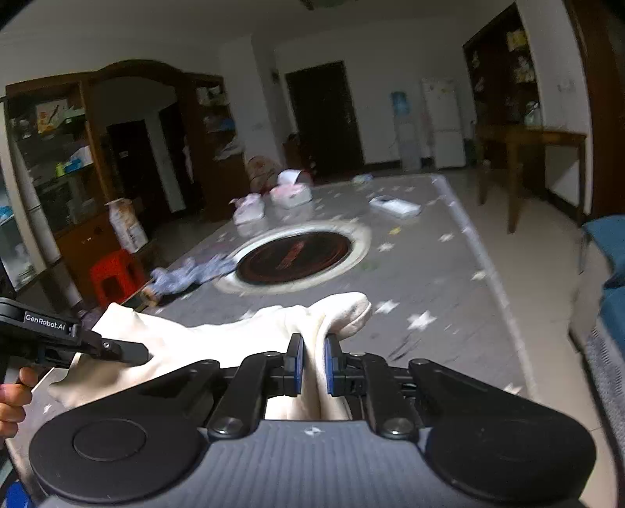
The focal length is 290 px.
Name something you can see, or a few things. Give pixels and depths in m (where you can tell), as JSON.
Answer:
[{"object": "cream garment", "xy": [234, 335]}, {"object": "round hotplate", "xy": [295, 257], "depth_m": 0.555}, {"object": "white remote", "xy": [395, 205], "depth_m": 0.650}, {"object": "blue knit glove", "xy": [187, 273], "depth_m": 0.550}, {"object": "star-print table", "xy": [429, 281], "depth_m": 0.373}]

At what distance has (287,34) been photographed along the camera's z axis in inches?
140.25

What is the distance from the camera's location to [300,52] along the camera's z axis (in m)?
3.861

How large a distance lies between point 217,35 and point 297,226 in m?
4.244

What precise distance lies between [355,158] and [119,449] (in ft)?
16.473

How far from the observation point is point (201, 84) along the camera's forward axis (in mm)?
3243

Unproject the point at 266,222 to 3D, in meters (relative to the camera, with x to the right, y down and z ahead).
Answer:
(-0.131, -0.135, 0.810)

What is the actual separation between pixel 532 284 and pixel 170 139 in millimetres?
5160

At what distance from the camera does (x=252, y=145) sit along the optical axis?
13.342 ft

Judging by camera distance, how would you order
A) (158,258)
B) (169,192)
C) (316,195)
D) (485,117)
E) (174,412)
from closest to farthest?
(174,412) → (316,195) → (158,258) → (485,117) → (169,192)

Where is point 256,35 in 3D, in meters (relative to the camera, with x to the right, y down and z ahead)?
(-0.869, -3.668, 3.371)

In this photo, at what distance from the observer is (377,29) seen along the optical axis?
339.7 centimetres

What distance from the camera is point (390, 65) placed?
3.690 metres

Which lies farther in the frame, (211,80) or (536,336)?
(211,80)

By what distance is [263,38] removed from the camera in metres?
3.523

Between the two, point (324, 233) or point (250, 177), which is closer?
point (324, 233)

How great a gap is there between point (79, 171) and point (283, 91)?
11.997 ft

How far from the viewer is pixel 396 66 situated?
12.031 feet
